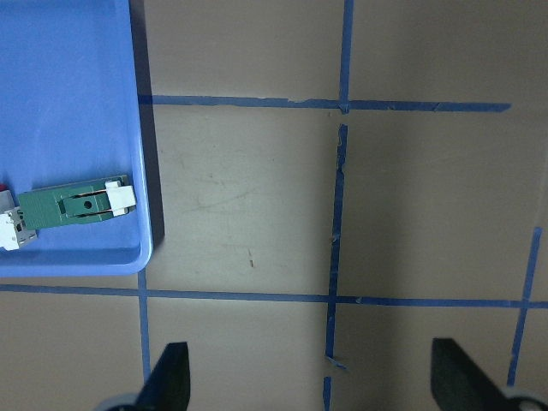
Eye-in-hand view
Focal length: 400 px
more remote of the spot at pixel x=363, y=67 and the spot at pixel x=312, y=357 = The spot at pixel x=312, y=357
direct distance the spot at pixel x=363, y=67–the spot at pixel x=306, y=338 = 33.8 centimeters
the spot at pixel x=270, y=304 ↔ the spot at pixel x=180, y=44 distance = 32.5 centimeters
